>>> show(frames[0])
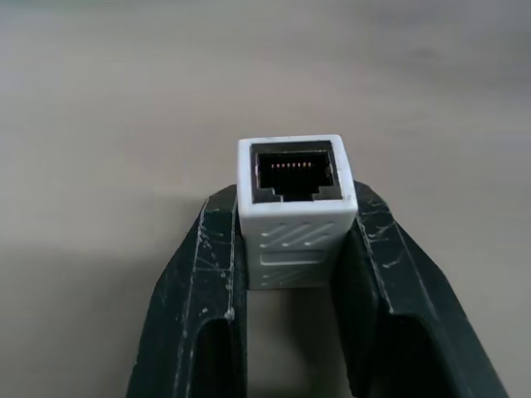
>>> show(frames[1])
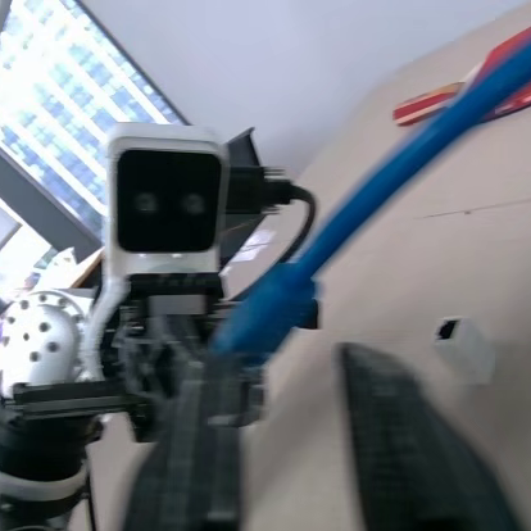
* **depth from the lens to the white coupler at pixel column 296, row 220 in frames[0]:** 70 millimeters.
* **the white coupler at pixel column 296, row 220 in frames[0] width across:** 21 millimeters.
